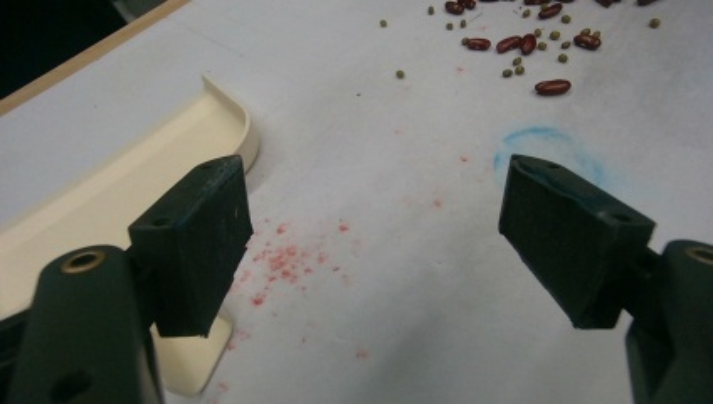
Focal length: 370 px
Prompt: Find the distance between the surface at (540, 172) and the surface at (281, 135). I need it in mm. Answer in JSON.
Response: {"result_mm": 164}

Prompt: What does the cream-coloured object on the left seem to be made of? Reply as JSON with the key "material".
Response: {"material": "plastic"}

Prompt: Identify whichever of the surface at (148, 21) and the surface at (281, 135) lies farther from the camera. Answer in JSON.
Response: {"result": "surface at (148, 21)"}

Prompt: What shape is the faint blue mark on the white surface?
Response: The blue mark is roughly a circle or ring.

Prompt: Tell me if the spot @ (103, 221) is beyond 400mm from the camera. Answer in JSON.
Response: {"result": false}

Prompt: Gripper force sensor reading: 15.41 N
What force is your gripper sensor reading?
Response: My gripper force sensor is reading 15.41 N.

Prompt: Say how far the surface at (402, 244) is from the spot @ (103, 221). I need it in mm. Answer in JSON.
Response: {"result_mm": 178}

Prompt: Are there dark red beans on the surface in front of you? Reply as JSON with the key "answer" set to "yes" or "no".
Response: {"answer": "yes"}

